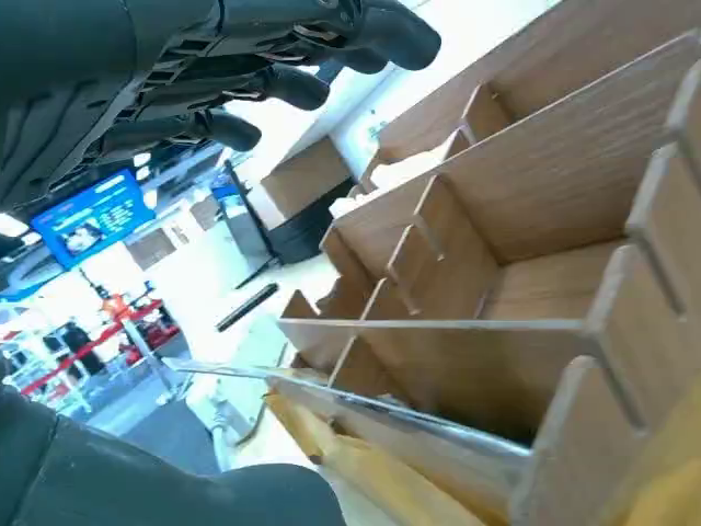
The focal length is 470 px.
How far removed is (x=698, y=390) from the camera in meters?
0.101

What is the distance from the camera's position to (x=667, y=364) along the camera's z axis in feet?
0.320

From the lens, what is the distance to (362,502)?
22.3 centimetres

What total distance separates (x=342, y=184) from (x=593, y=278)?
45.50 inches

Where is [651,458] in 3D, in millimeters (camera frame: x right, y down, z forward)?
(59, 38, 94)

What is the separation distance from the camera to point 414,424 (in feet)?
0.387

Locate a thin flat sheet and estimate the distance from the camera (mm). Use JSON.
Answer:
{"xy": [362, 406], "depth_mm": 141}

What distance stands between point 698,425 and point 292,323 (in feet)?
0.566

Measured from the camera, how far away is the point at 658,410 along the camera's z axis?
0.096 metres

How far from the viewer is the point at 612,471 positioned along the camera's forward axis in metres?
0.090

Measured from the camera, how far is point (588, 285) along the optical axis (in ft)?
0.522

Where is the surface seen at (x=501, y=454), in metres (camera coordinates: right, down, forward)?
(0.029, 0.037, 0.091)

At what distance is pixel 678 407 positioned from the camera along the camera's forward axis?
0.098 metres
